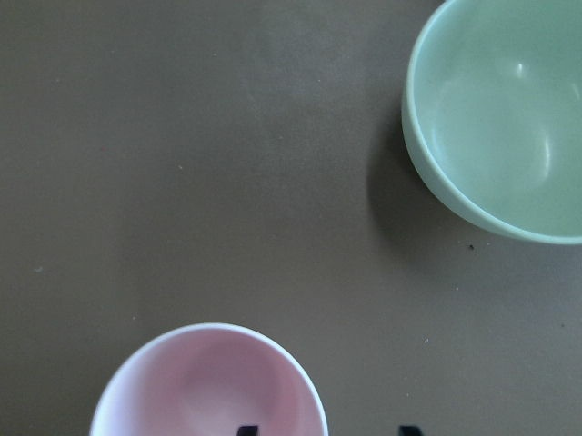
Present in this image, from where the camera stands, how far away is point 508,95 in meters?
0.245

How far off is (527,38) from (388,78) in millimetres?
76

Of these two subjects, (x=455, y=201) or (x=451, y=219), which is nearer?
(x=455, y=201)

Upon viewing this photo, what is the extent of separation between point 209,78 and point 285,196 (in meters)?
0.083

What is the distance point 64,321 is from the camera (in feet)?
0.716

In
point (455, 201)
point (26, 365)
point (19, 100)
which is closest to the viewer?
point (455, 201)

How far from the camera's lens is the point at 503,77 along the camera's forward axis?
24.4cm

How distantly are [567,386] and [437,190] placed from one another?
0.449 feet

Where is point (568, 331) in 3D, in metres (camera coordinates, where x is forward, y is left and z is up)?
(0.234, -0.155, -0.065)

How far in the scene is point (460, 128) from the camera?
243mm

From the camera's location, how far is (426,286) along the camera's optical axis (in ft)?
0.767

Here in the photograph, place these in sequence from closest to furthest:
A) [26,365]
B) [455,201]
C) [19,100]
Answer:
[455,201]
[26,365]
[19,100]

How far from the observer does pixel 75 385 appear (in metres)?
0.213

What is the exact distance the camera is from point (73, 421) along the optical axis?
0.210 metres

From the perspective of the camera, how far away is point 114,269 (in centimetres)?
22.4

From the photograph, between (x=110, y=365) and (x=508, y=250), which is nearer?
(x=110, y=365)

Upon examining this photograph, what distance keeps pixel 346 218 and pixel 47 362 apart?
0.570ft

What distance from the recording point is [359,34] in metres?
0.258

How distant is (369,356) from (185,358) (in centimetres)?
9.7

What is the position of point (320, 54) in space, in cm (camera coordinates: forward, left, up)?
(25.4, -1.7, 9.8)

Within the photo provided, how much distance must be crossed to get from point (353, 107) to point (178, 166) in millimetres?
107

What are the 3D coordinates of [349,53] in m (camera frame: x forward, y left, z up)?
(0.255, -0.035, 0.099)

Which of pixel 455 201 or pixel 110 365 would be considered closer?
pixel 455 201
